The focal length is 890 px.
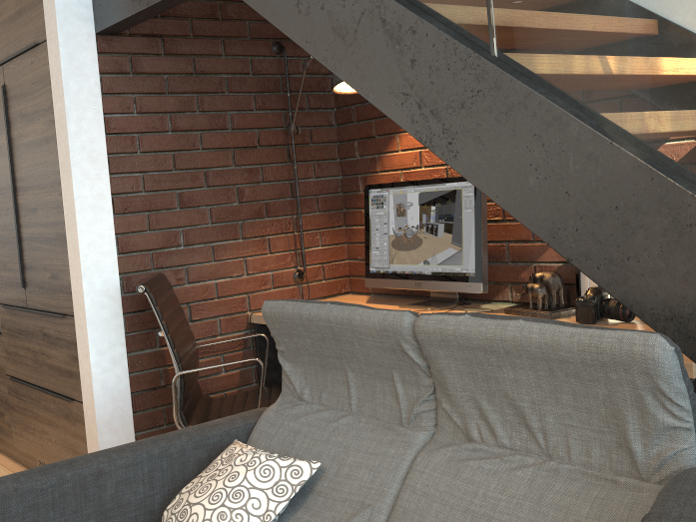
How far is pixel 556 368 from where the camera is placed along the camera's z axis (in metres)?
1.73

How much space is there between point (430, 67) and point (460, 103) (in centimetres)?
13

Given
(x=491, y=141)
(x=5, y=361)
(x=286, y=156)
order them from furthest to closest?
(x=5, y=361) → (x=286, y=156) → (x=491, y=141)

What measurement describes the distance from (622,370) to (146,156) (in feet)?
8.50

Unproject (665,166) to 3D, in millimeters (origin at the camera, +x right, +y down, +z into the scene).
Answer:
(602, -181, 1688)

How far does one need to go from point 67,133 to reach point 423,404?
210cm

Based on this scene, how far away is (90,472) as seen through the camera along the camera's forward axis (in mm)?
2242

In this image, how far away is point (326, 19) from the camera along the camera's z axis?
2.37 metres

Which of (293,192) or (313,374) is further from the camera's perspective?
(293,192)

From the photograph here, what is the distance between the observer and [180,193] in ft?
12.5

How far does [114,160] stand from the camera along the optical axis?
3635mm

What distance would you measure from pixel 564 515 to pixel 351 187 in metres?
2.78

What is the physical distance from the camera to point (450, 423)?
202cm

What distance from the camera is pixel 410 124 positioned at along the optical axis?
2.16 metres

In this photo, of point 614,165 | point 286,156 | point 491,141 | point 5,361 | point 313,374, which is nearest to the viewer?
point 614,165

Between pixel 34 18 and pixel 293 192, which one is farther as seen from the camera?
pixel 293 192

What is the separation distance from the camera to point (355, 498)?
2079 millimetres

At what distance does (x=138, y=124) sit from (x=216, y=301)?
851 millimetres

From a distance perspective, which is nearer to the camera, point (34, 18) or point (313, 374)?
point (313, 374)

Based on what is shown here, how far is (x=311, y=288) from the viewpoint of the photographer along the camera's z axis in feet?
14.0

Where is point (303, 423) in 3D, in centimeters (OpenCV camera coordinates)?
(-12, 43, 238)

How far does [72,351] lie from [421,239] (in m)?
1.55

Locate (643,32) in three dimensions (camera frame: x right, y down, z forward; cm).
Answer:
(57, -44, 169)
